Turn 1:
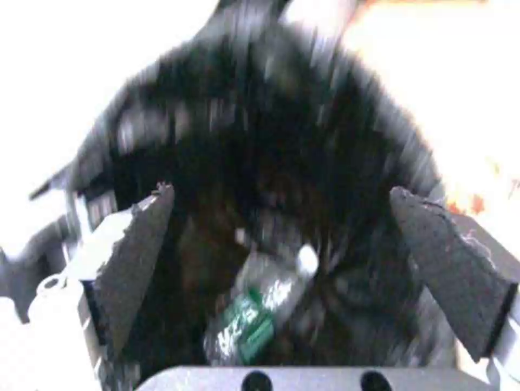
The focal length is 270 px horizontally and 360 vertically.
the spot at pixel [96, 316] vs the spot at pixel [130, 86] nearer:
the spot at pixel [96, 316]
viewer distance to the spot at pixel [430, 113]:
26 inches
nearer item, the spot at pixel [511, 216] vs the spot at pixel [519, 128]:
the spot at pixel [511, 216]
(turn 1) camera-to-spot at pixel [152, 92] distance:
9 inches
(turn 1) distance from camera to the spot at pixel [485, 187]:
20 inches
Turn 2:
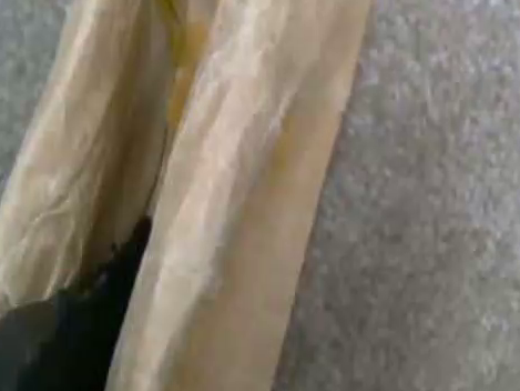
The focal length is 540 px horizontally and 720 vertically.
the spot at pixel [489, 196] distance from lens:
6 inches
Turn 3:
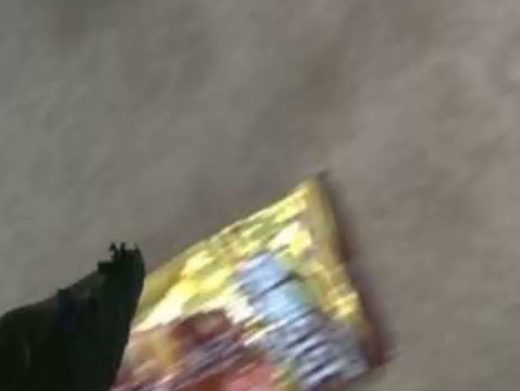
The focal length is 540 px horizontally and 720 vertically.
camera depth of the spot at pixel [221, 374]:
9 inches
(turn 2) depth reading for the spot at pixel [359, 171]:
6 inches
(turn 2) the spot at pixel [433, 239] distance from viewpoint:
6 inches
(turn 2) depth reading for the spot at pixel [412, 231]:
6 inches
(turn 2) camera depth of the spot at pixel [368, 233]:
6 inches
